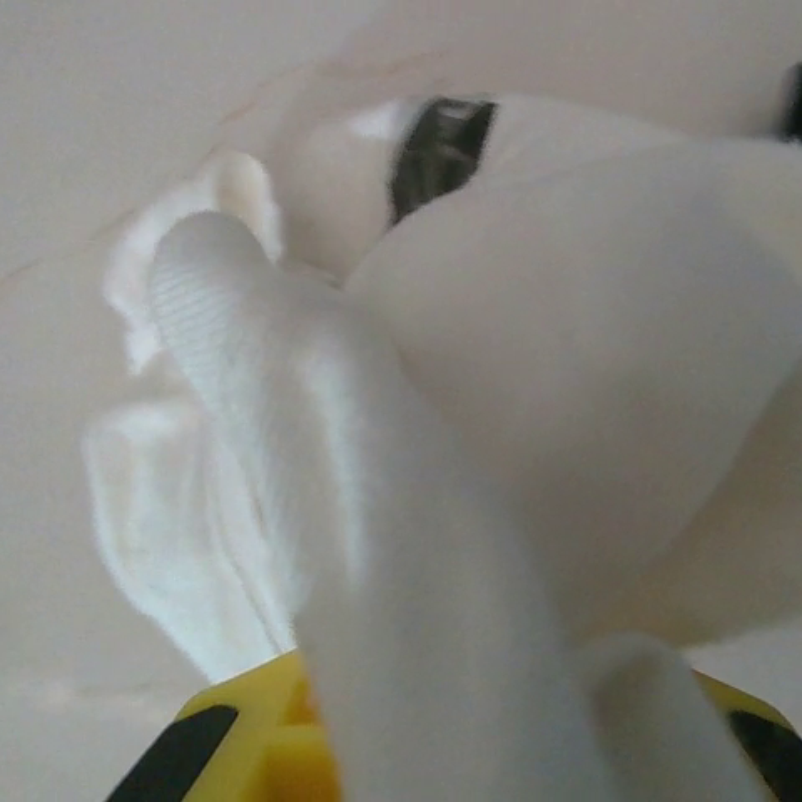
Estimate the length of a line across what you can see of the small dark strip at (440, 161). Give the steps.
True span ≈ 3.0 cm
Endpoints: (399, 148), (474, 173)
Apparent span = √((474 - 399)² + (173 - 148)²) = 79 px
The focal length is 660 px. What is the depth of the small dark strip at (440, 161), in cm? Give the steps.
Distance = focal length × true span / apparent span = 660 × 3.0 / 79 = 25.1 cm
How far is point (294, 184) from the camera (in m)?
0.247
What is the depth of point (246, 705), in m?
0.064
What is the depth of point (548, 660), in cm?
7.4
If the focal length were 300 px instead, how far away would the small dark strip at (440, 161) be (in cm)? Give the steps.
Distance = focal length × true span / apparent span = 300 × 3.0 / 79 = 11.4 cm
